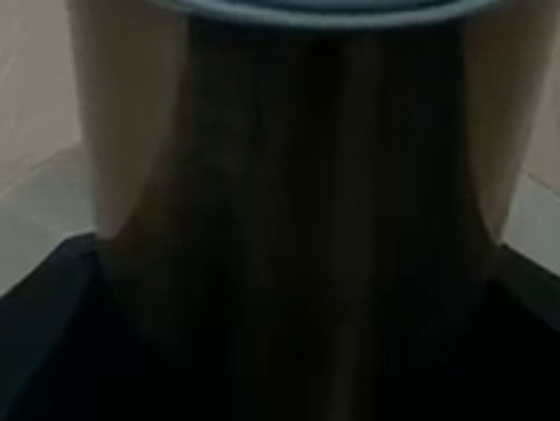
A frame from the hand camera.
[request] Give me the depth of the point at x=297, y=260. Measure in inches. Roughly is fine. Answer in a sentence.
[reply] The range from the camera to the point at x=297, y=260 is 3 inches.
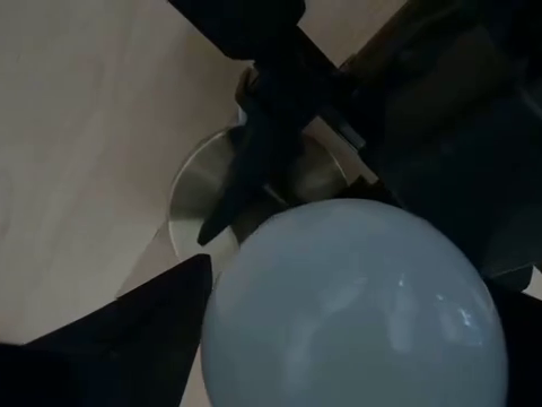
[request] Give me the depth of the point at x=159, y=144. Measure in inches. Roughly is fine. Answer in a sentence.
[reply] The range from the camera to the point at x=159, y=144 is 8 inches.
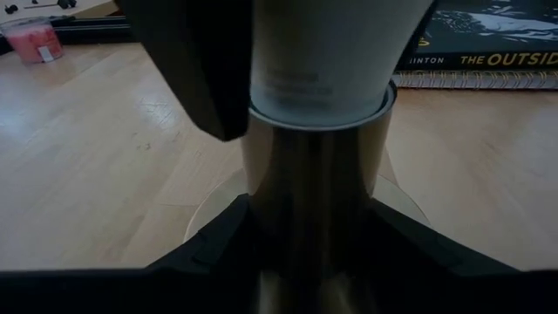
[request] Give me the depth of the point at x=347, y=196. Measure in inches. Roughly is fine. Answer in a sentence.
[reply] The range from the camera to the point at x=347, y=196 is 3 inches.
